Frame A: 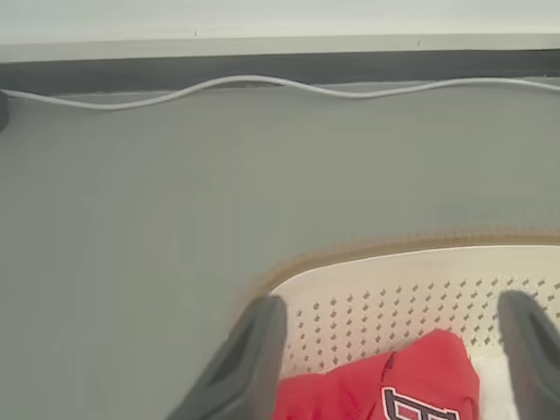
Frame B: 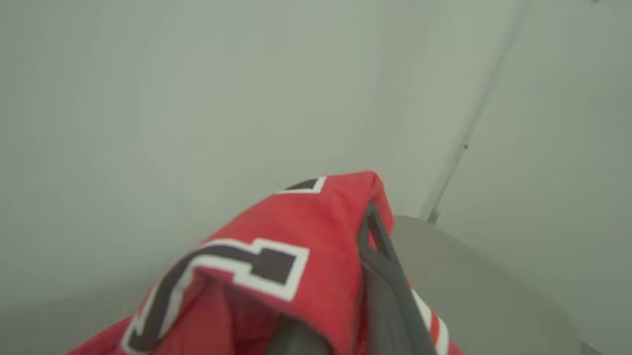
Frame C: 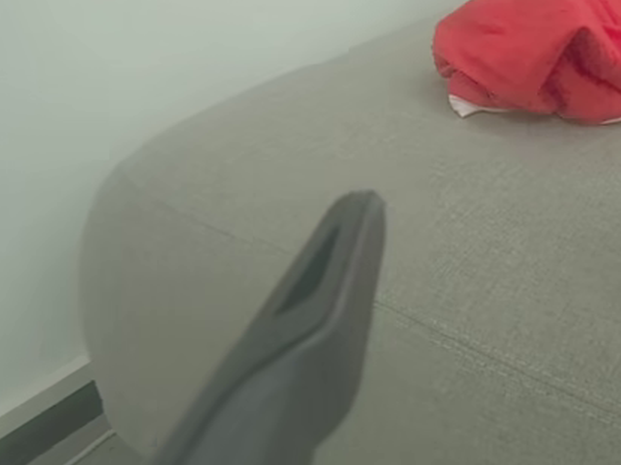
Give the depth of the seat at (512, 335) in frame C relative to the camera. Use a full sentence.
The seat at (512, 335) in frame C has a depth from the camera of 0.374 m.
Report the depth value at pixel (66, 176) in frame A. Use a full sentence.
Pixel (66, 176) in frame A sits 0.656 m from the camera.
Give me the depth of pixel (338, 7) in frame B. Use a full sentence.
The depth of pixel (338, 7) in frame B is 0.481 m.
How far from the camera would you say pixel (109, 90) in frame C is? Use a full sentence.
Along the camera's viewing axis, pixel (109, 90) in frame C is 0.740 m out.
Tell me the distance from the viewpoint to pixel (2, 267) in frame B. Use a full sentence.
The camera depth at pixel (2, 267) in frame B is 0.377 m.
